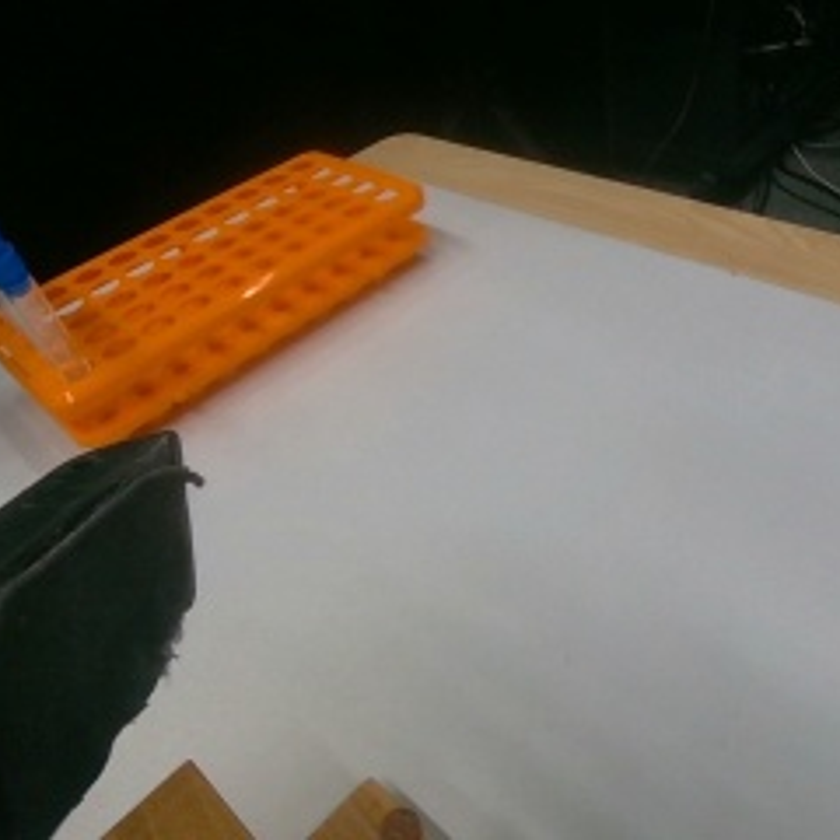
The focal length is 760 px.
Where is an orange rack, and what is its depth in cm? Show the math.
Location: (211, 288)
Edges: (28, 393), (417, 185)
Span in the image = sqrt((417 - 28)**2 + (393 - 185)**2) = 441 px
Physical span ~ 24.1 cm
Distance = focal length * physical span / span in the image = 760 * 24.1 / 441 = 41.5 cm
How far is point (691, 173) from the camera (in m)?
1.647
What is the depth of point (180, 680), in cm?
28.7
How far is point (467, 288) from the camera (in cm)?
45.7
